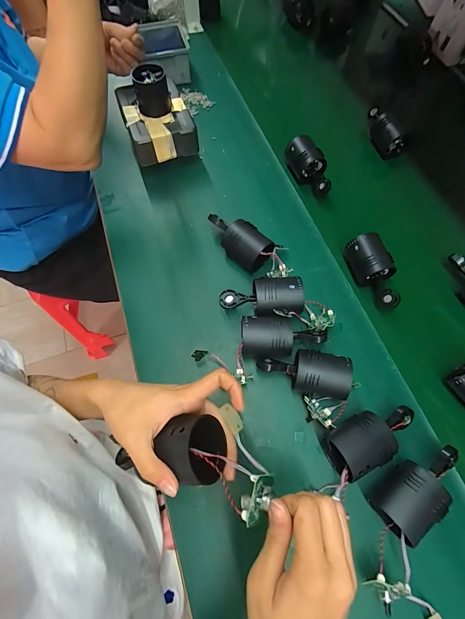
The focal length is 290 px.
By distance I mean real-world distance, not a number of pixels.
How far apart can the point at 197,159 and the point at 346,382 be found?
488mm

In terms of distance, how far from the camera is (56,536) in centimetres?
21.1

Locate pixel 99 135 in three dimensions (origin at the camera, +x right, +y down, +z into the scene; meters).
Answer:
(-0.181, -0.238, 0.400)

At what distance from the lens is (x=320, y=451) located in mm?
378

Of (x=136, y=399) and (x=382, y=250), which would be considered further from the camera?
(x=382, y=250)

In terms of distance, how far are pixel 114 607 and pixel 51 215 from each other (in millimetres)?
641

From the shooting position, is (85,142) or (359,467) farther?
(85,142)

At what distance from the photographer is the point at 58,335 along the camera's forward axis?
1269 millimetres

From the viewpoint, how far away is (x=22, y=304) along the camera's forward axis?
129.5 centimetres

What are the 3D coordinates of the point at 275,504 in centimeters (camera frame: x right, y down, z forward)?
(3.2, 14.5, 21.8)

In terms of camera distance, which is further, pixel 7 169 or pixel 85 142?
pixel 7 169

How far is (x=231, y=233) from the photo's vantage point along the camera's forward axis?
440 mm

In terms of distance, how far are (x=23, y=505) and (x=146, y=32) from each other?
2.901 ft

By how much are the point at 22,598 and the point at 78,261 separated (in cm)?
58.9

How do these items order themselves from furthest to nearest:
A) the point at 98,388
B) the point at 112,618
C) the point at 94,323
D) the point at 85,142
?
the point at 94,323, the point at 85,142, the point at 98,388, the point at 112,618

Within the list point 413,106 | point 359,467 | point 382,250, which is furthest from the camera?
point 413,106

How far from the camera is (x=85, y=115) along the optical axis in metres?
0.37

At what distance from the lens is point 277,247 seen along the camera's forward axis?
47.1 cm

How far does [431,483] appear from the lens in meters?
0.31

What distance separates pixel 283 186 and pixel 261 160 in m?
0.07

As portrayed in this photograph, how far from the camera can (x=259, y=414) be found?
0.39m

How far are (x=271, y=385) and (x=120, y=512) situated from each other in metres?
0.22

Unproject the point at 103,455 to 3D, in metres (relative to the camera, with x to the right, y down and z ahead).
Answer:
(-0.146, 0.165, 0.332)
